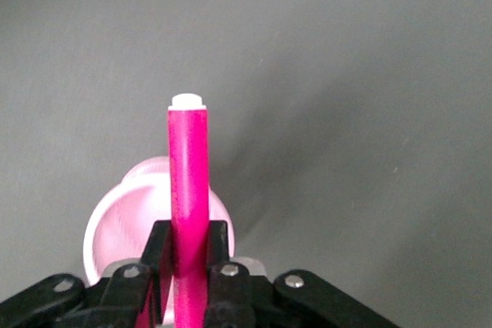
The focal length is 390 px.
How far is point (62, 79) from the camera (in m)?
0.315
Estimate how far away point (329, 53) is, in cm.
33.9
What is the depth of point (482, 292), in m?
0.360
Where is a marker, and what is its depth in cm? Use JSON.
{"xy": [190, 169], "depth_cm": 14.6}
